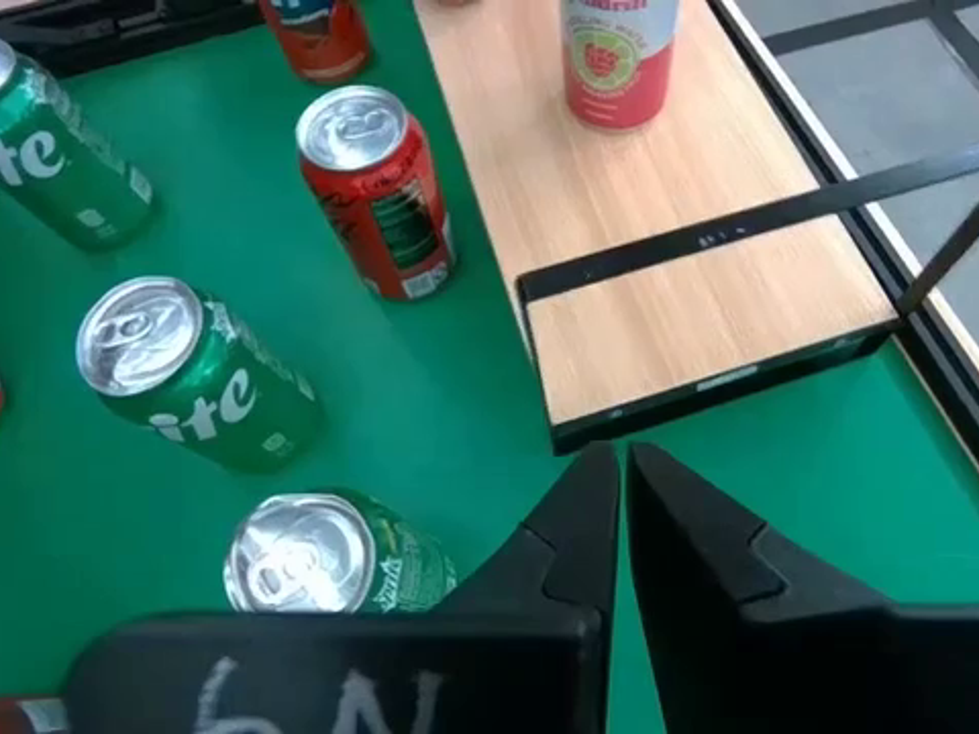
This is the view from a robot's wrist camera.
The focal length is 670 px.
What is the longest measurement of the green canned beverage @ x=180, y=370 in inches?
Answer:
4.9
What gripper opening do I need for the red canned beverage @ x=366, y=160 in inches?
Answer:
2.3
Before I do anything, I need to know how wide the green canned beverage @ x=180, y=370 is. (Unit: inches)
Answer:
2.3
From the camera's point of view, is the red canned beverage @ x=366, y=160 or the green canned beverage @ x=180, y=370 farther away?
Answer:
red canned beverage
